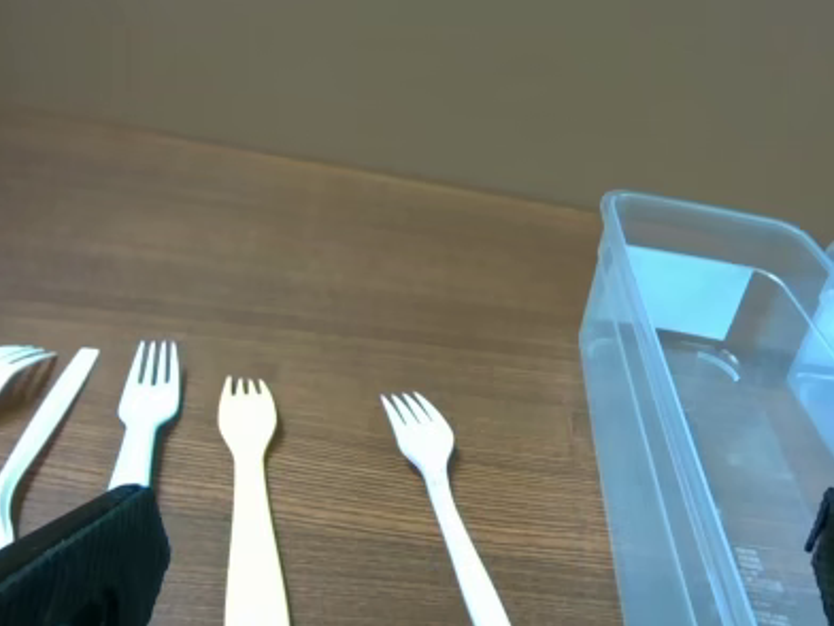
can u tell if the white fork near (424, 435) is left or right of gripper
left
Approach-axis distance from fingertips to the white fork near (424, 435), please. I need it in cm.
19.9cm
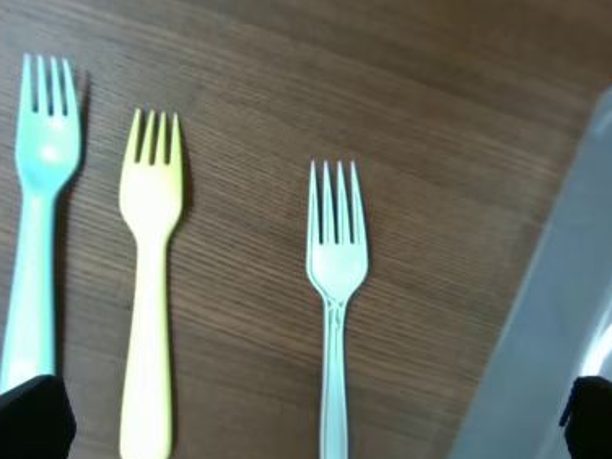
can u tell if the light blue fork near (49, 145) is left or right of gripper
left
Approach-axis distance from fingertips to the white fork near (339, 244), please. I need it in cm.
14.0cm
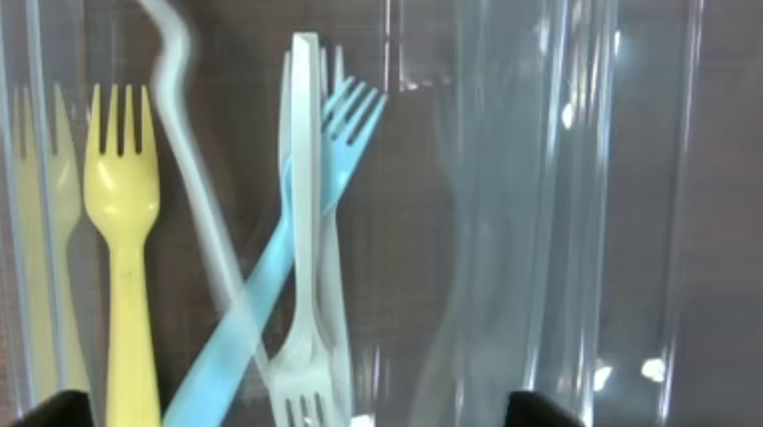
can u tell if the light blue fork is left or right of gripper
right
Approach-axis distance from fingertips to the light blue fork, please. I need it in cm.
16.8cm
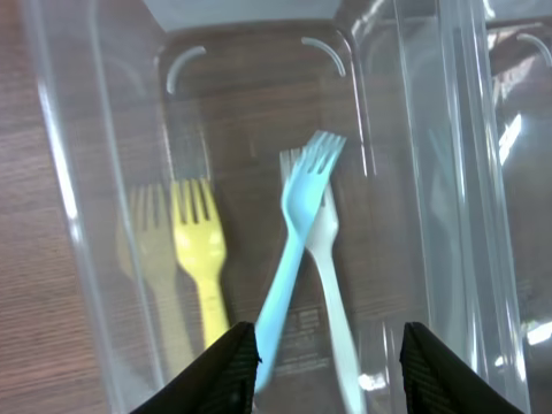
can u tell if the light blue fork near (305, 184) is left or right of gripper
left
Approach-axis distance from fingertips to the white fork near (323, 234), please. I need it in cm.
12.7cm
